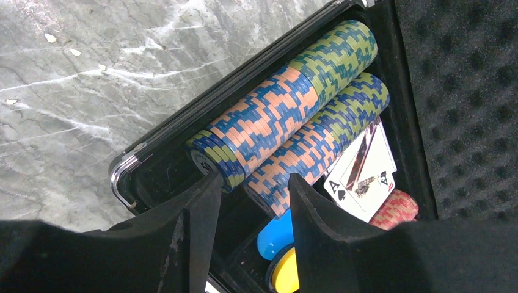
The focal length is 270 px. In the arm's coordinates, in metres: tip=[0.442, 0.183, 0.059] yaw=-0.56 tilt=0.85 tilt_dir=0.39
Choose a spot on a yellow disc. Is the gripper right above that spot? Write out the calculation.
Yellow disc: at (284, 277)
Going straight down, the gripper lands at: (249, 176)
Offset right in the picture ≈ 0.048 m
Offset up in the picture ≈ -0.107 m
Picture right, in the arm's axes = (cos(yaw), sin(yaw)) = (cos(-0.56), sin(-0.56)) = (0.847, -0.531)
Picture up, in the arm's axes = (-sin(yaw), cos(yaw)) = (0.531, 0.847)
Move = offset right × picture right + offset up × picture up = 0.048 × (0.847, -0.531) + (-0.107) × (0.531, 0.847) = (-0.016, -0.116) m
New position = tip + move = (0.442, 0.183) + (-0.016, -0.116) = (0.426, 0.067) m
Length of the move = √((-0.016)² + (-0.116)²) = 0.117 m
Lined up (within 0.02 m)? 0.117 ≥ 0.02, so no
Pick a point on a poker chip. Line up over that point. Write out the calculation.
Poker chip: at (310, 151)
Going straight down, the gripper lands at: (249, 176)
Offset right in the picture ≈ 0.049 m
Offset up in the picture ≈ 0.008 m
Picture right, in the arm's axes = (cos(yaw), sin(yaw)) = (cos(-0.56), sin(-0.56)) = (0.847, -0.531)
Picture up, in the arm's axes = (-sin(yaw), cos(yaw)) = (0.531, 0.847)
Move = offset right × picture right + offset up × picture up = 0.049 × (0.847, -0.531) + 0.008 × (0.531, 0.847) = (0.046, -0.019) m
New position = tip + move = (0.442, 0.183) + (0.046, -0.019) = (0.488, 0.164) m
Length of the move = √(0.046² + (-0.019)²) = 0.050 m
Lined up before the move (within 0.02 m)? 0.050 ≥ 0.02, so no
